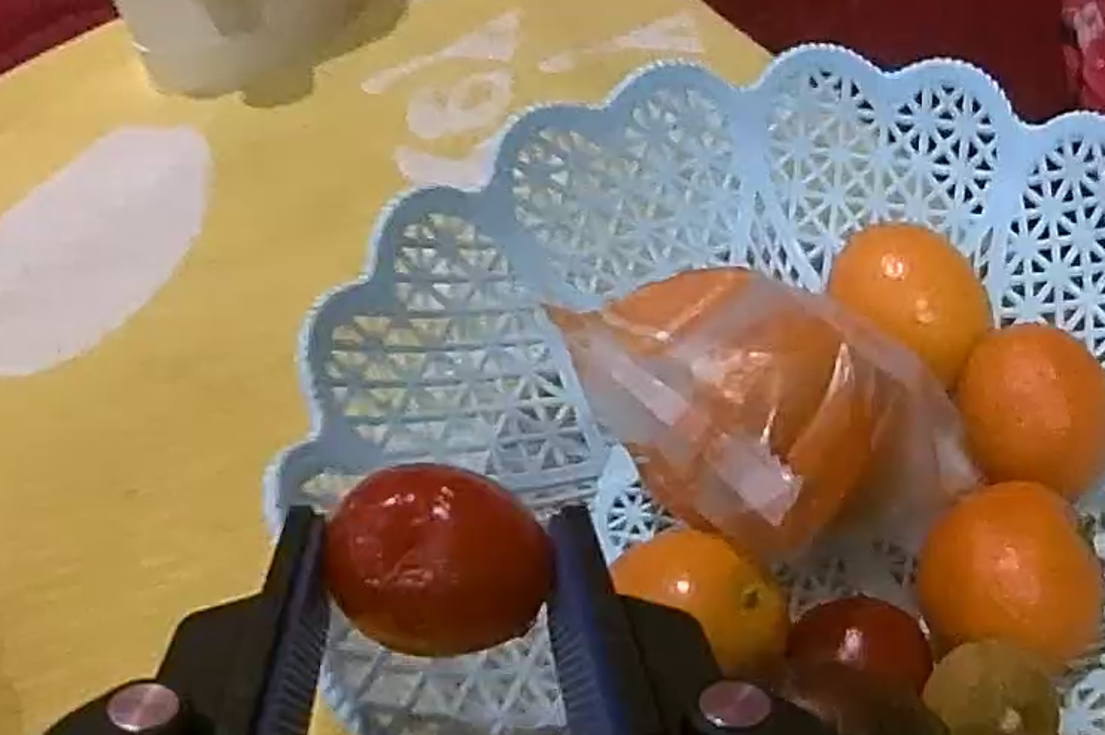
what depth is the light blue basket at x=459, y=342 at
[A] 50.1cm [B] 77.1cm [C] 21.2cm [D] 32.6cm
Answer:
[C]
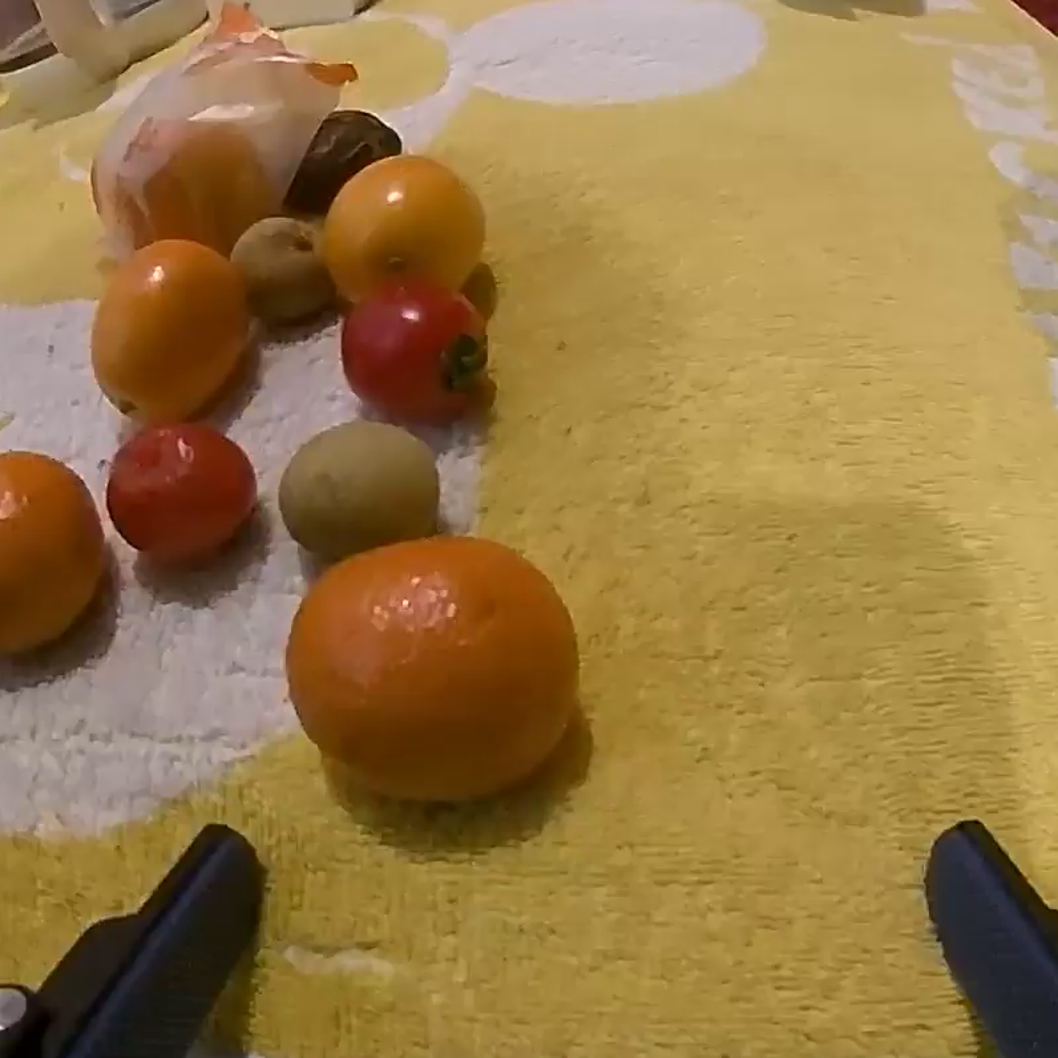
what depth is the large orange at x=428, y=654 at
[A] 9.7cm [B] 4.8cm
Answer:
[A]
